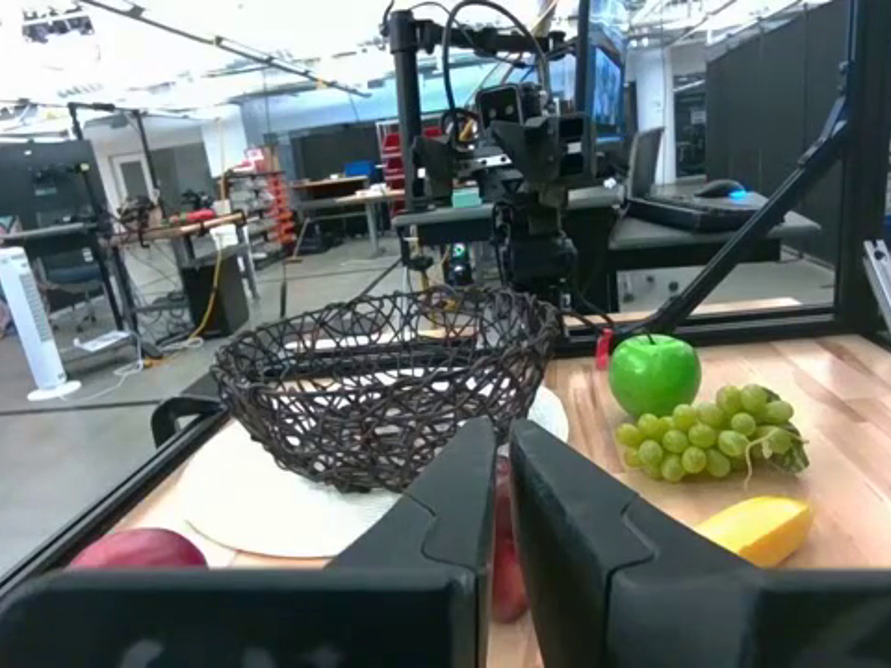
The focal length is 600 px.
Along its own axes, the gripper should go toward the dark red apple at 134,548 by 173 mm to the left and 153 mm down.
The dark red apple at 134,548 lies ahead of the gripper tips, along the gripper axis, by 157 mm.
Relative to the jaws, the side-to-side position of the green apple at 654,370 is 137 mm to the right.
Depth-wise, along the approach, the green apple at 654,370 lies in front of the fingers by 300 mm.
